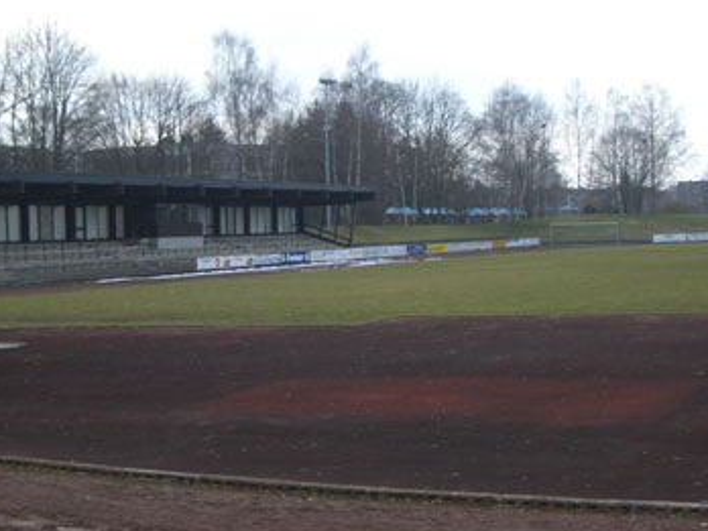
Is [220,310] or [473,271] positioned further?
[473,271]

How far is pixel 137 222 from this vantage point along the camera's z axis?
71.7m

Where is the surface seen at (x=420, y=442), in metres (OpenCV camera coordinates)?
(0.92, 2.48, 14.58)

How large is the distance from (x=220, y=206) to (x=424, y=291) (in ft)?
132

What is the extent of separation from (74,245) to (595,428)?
54.8 meters

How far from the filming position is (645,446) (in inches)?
542

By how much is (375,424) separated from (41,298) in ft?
105

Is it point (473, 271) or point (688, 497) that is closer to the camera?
point (688, 497)

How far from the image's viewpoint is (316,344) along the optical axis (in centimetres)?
2557

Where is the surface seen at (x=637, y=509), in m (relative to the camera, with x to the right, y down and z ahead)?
(2.95, 2.55, 10.99)

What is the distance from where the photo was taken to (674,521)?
1052cm

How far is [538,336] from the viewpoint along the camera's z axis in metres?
25.3

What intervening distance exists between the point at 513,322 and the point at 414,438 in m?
14.2

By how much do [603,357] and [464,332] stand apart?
569 cm

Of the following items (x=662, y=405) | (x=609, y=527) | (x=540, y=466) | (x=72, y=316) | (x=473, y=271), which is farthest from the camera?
(x=473, y=271)

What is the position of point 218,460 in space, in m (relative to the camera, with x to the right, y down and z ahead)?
(-1.82, 2.63, 13.83)

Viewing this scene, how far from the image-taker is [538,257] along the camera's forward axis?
7283 cm

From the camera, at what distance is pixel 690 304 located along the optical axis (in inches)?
1222

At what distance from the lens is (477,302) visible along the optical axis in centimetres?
3552

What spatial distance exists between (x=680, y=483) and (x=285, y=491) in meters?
4.50

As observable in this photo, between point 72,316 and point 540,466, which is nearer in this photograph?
point 540,466

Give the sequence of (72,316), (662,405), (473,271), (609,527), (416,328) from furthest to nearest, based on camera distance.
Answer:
(473,271), (72,316), (416,328), (662,405), (609,527)

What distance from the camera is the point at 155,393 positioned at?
1919cm
